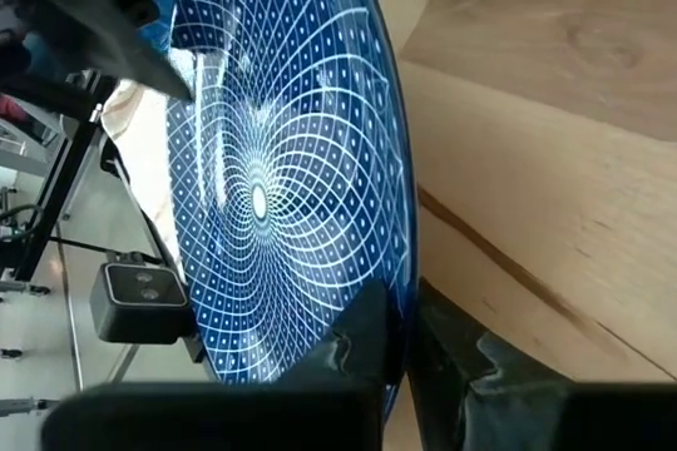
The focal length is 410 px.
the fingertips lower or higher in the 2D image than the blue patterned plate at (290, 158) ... lower
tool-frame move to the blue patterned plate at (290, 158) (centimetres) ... 3.9 left; 2.2 up; 6.9 forward
